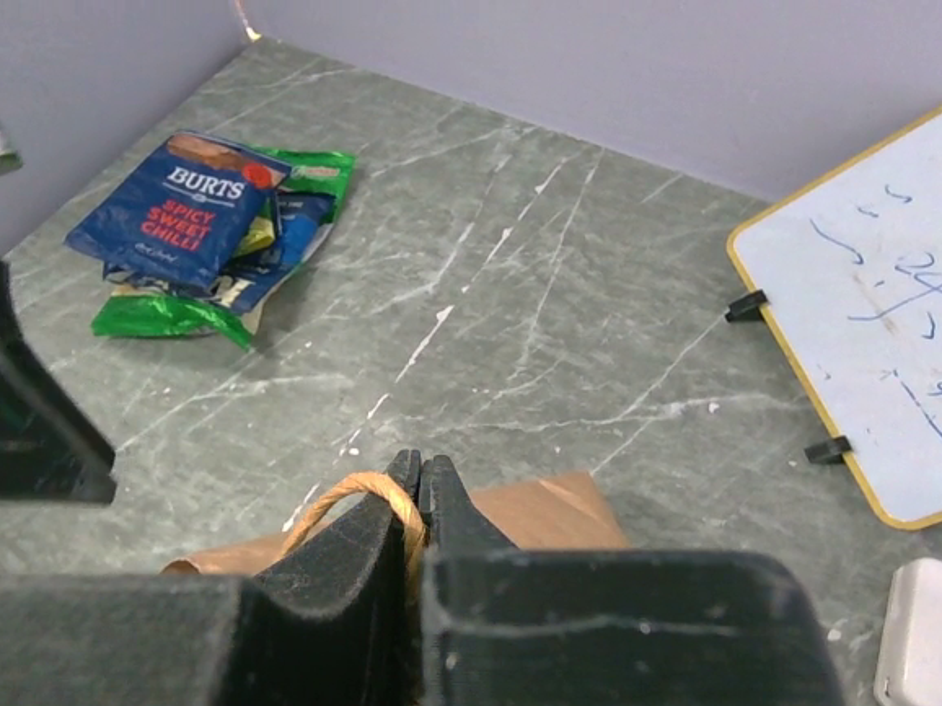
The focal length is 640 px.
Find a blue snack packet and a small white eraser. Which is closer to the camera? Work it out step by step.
Blue snack packet: at (173, 220), depth ~ 61.2 cm
Small white eraser: at (916, 653), depth ~ 41.4 cm
Comparison: 41.4 < 61.2
Closer to the camera: small white eraser
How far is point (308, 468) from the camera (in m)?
0.564
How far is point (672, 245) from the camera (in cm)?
64.5
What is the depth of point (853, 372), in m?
0.508
